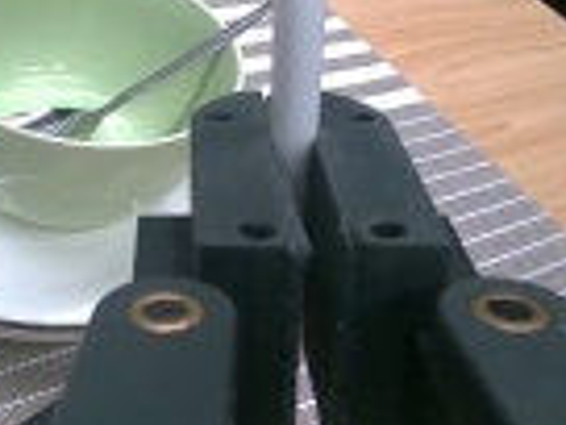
Camera-to-surface at column 251, row 293 range?
Options: 80 mm | 43 mm
-> 80 mm
Which is at a greater distance from the camera, the surface at column 372, row 72 or the surface at column 168, row 97?
Options: the surface at column 372, row 72 | the surface at column 168, row 97
-> the surface at column 372, row 72
Between the surface at column 493, row 222 and the surface at column 10, row 327, which is at greater depth?
Options: the surface at column 10, row 327 | the surface at column 493, row 222
-> the surface at column 493, row 222
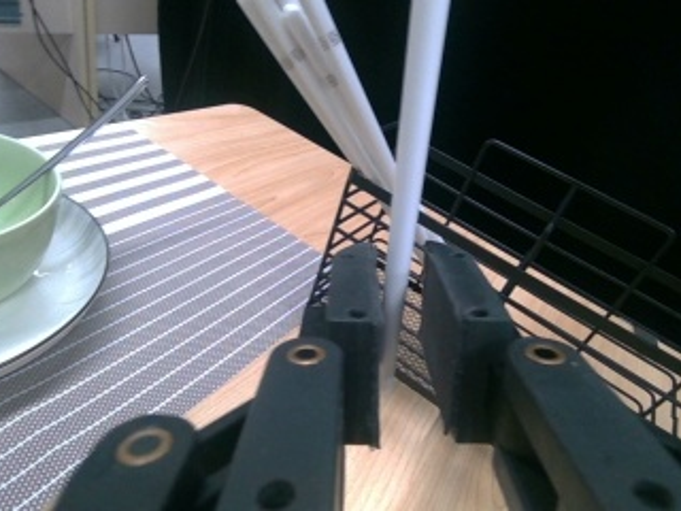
Camera-to-surface at column 264, row 262 range?
Options: 1458 mm | 728 mm | 364 mm | 2920 mm
-> 364 mm
Which is at a greater distance from the camera, the surface at column 533, row 92 or the surface at column 299, row 384?
Options: the surface at column 299, row 384 | the surface at column 533, row 92
-> the surface at column 533, row 92
Between the surface at column 154, row 220 and the surface at column 252, row 45, which is at greater depth?
Options: the surface at column 252, row 45 | the surface at column 154, row 220
-> the surface at column 252, row 45
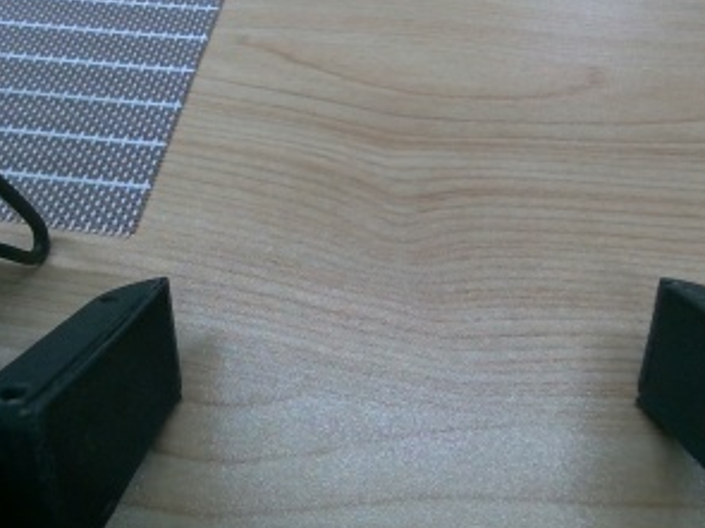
Camera-to-surface at column 185, row 220 range?
Options: 234 mm | 118 mm | 166 mm | 329 mm
-> 118 mm
Which is at a greater distance from the camera, the surface at column 505, row 471 or the surface at column 586, row 220?
Options: the surface at column 586, row 220 | the surface at column 505, row 471
-> the surface at column 586, row 220
Between the surface at column 369, row 450 and the surface at column 58, row 123, which is at greater depth?
Options: the surface at column 58, row 123 | the surface at column 369, row 450
-> the surface at column 58, row 123
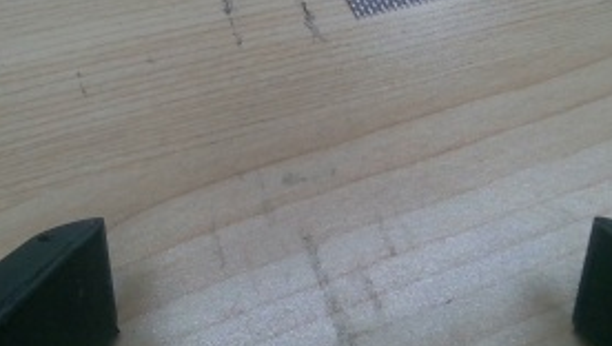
Camera-to-surface at column 342, row 327 range?
Options: 99 mm | 386 mm | 50 mm | 195 mm
-> 99 mm
Which is at a greater distance from the camera, the surface at column 413, row 196 or the surface at column 34, row 45?
Options: the surface at column 34, row 45 | the surface at column 413, row 196
-> the surface at column 34, row 45
Between the surface at column 256, row 174 and the surface at column 76, row 258, which is at greater depth?
Options: the surface at column 76, row 258 | the surface at column 256, row 174
-> the surface at column 256, row 174
